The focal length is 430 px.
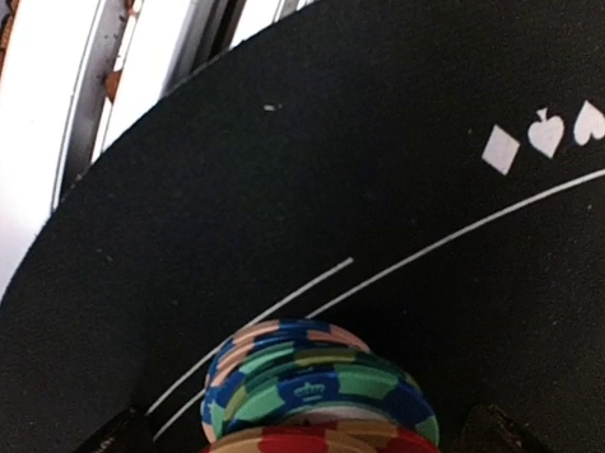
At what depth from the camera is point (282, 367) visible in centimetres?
7.1

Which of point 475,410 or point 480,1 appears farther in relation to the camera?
point 475,410

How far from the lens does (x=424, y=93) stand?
0.072 m

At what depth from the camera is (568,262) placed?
82mm

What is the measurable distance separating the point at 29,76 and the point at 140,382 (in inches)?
2.82

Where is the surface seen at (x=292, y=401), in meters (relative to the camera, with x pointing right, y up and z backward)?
(-0.002, -0.029, -0.068)

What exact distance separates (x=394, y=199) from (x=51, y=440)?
114 millimetres

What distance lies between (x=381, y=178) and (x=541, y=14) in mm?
45

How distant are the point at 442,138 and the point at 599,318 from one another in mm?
61

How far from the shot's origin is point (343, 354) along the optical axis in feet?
0.236

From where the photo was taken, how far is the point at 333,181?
0.077 metres

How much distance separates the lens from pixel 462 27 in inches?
2.68

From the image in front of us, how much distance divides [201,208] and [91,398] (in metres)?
0.060

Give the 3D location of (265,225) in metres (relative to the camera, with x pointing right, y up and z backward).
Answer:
(-0.007, 0.000, -0.080)

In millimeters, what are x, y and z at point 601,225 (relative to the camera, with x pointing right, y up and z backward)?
(65, -1, -79)

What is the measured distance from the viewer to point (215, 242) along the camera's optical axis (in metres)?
0.081

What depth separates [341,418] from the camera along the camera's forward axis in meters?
0.067

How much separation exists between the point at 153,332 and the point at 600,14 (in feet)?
0.376

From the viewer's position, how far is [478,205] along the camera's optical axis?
0.078 meters
